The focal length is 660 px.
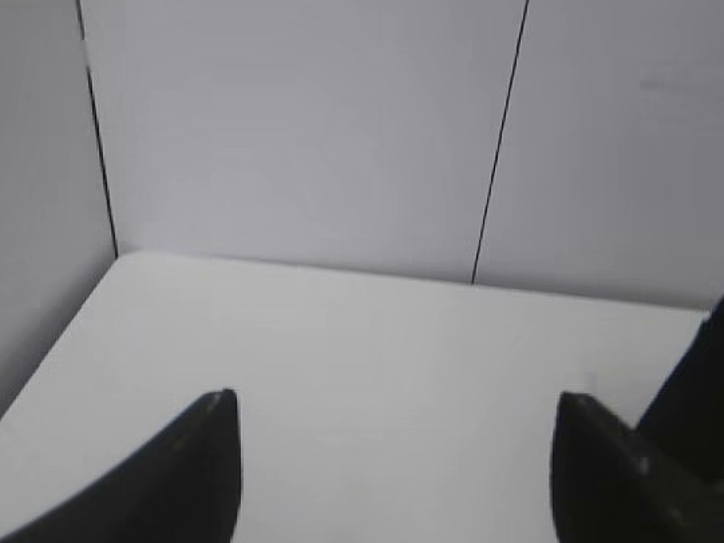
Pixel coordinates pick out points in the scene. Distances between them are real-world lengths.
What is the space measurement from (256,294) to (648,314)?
15.64 inches

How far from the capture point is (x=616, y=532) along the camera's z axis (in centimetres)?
9.1

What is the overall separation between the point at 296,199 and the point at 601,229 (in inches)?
12.59

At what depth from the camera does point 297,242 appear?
712 millimetres

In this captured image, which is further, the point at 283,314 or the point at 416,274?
the point at 416,274

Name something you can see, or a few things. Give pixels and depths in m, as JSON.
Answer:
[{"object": "side wall", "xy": [15, 233], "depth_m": 0.548}]

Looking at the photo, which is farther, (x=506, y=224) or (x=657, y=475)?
(x=506, y=224)

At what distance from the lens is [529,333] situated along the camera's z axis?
2.066 ft

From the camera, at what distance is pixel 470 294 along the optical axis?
0.673 m

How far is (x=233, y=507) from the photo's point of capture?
0.379ft

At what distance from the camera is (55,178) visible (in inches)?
23.36

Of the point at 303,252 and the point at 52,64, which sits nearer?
the point at 52,64

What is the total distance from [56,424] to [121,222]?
267 millimetres

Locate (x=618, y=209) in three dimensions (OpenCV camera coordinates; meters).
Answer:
(0.263, -0.064, 0.667)

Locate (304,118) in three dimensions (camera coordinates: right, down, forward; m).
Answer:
(-0.055, -0.147, 0.632)

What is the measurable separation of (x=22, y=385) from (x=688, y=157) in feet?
2.108

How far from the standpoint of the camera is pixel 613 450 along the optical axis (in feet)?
0.307

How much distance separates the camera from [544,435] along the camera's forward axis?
20.70 inches
